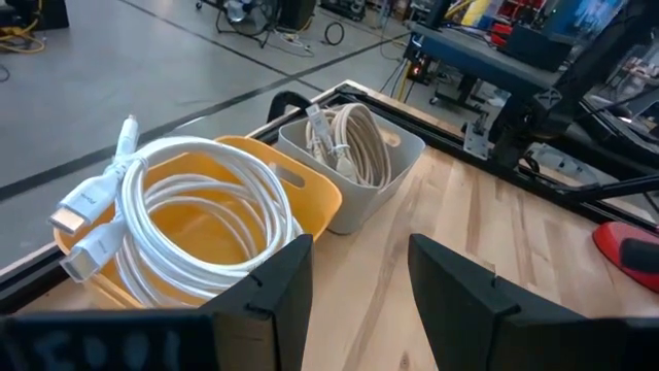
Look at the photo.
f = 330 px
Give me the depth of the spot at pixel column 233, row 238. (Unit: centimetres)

35.5 cm.

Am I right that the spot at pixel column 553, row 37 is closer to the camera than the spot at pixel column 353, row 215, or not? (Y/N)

N.

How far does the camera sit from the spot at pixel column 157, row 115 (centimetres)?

225.4 cm.

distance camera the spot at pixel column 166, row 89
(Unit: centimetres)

257.4 cm.

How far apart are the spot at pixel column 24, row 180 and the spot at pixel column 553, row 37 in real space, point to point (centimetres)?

224.7 cm.

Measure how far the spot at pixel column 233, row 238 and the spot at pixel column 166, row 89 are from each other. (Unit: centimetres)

265.0 cm.

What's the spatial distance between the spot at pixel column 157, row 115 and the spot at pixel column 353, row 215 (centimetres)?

228.1 cm.

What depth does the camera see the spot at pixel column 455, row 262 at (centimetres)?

8.2 cm.

